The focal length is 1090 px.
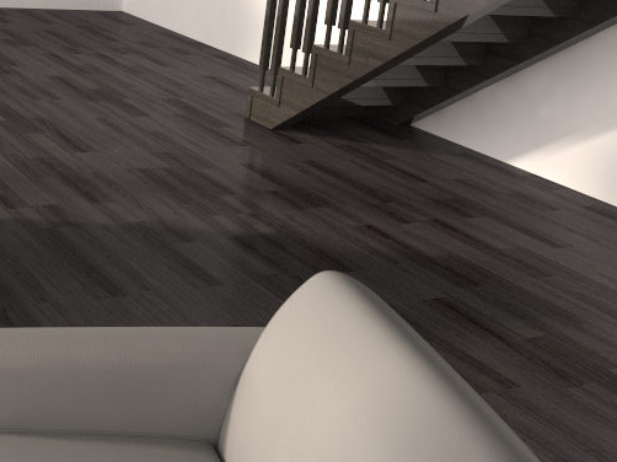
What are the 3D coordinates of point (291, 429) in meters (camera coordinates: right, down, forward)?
(-0.03, 0.31, 1.73)

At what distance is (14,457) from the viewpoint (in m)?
1.77

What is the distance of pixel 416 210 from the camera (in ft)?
16.0

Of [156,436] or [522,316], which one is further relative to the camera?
[522,316]

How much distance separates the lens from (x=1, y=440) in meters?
1.82

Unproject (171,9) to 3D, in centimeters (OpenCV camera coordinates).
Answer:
(-112, -183, 884)

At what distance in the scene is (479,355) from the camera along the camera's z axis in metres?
3.49

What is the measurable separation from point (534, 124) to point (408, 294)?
2.18 m

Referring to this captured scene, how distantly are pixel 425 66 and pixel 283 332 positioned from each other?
4.32 metres

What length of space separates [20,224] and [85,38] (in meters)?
4.26

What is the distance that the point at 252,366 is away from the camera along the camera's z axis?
6.35ft

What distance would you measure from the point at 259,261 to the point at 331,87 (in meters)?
1.75

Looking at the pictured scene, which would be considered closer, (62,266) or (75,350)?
(75,350)

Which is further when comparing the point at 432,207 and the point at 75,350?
the point at 432,207

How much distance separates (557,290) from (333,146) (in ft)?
6.30

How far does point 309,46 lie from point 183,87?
1.33 meters

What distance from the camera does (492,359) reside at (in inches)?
137

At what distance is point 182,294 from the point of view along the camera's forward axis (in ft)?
11.8

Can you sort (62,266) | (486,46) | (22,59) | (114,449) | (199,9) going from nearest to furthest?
(114,449) → (62,266) → (486,46) → (22,59) → (199,9)

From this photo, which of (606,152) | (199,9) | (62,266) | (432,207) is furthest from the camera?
(199,9)

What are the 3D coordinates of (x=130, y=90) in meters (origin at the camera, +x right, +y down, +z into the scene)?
(-1.07, -0.85, 6.46)

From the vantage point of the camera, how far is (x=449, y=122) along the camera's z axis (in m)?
6.28

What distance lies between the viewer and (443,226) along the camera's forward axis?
4.71 meters
